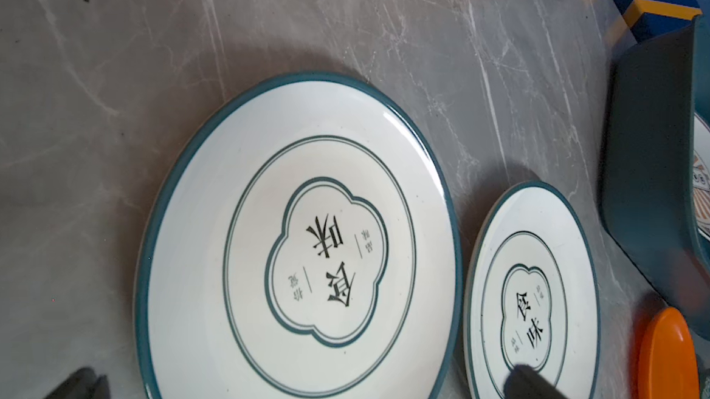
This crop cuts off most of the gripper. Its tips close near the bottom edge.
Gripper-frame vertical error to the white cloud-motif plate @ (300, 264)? down 4.2 cm
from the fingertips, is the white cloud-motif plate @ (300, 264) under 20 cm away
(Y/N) Y
